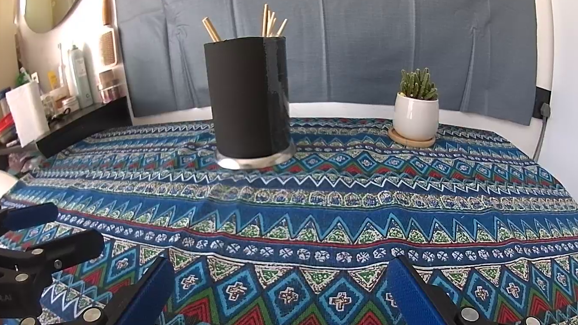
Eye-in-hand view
Measure the width of the black cylindrical holder from the image.
[A] 0.099 m
[B] 0.173 m
[C] 0.057 m
[D] 0.302 m
[A] 0.099 m
the white pot @ [415, 120] or the black cylindrical holder nearer to camera
[A] the white pot
[B] the black cylindrical holder
[B] the black cylindrical holder
How long would a straight line from the black cylindrical holder @ [245, 69] to the white pot @ [415, 120] be?
[A] 0.476 m
[B] 0.260 m
[B] 0.260 m
